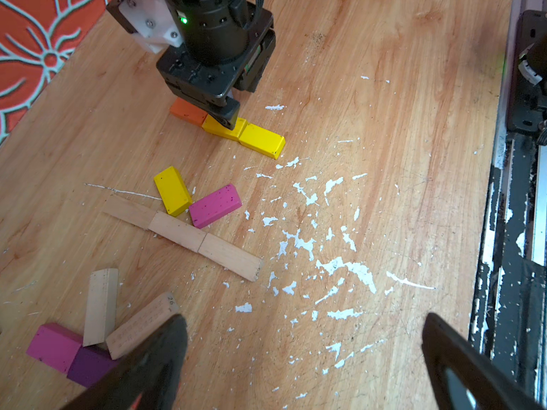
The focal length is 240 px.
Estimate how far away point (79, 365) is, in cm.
25.5
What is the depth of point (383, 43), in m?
0.372
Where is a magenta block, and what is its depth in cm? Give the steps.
Pixel: (218, 203)
Endpoints: (192, 218), (237, 194)
Size in the image = sqrt((237 - 192)**2 + (218 - 194)**2) = 51 px
Physical size ~ 6.3 cm
Distance from the camera = focal length * physical size / size in the image = 240 * 6.3 / 51 = 29.6 cm
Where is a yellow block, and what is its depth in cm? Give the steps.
Pixel: (176, 197)
Endpoints: (163, 171), (182, 212)
Size in the image = sqrt((182 - 163)**2 + (212 - 171)**2) = 45 px
Physical size ~ 6.3 cm
Distance from the camera = focal length * physical size / size in the image = 240 * 6.3 / 45 = 33.6 cm
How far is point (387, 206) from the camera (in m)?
0.290
